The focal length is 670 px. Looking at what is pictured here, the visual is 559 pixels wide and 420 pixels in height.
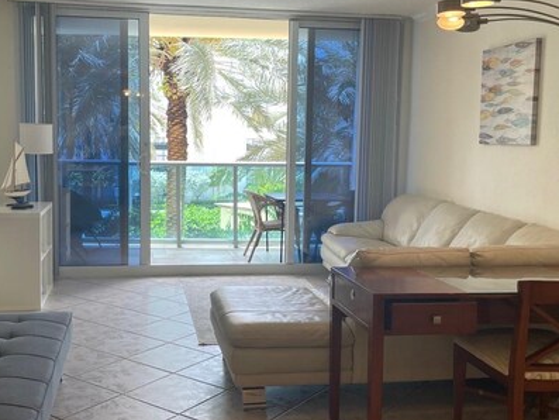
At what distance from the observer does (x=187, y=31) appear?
7.33 m

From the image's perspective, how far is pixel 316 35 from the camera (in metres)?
6.32

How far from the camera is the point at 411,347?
3390mm

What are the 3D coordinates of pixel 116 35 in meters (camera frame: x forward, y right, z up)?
(5.95, -1.46, 1.56)

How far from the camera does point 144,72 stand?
6.05 m

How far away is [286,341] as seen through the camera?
3.25 m

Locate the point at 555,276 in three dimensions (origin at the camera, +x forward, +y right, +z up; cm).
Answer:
(320, 128, -31)

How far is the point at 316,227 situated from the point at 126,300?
2085mm

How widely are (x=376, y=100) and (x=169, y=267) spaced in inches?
99.0

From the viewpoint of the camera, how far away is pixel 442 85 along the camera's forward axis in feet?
19.1

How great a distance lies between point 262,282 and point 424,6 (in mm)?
2788

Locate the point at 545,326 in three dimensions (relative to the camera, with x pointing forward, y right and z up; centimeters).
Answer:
(310, 119, -52)

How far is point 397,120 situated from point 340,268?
3.57 meters

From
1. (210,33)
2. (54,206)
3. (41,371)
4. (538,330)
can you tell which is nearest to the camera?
(41,371)

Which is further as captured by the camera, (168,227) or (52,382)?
(168,227)

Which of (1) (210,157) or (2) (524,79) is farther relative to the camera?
(1) (210,157)

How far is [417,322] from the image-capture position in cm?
271

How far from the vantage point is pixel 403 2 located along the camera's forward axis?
18.6 ft

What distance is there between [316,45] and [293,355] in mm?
3800

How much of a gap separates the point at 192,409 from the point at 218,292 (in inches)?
29.1

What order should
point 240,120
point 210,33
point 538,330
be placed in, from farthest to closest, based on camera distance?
point 240,120
point 210,33
point 538,330

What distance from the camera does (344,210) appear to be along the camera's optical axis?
21.7ft

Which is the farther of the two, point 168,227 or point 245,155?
point 245,155
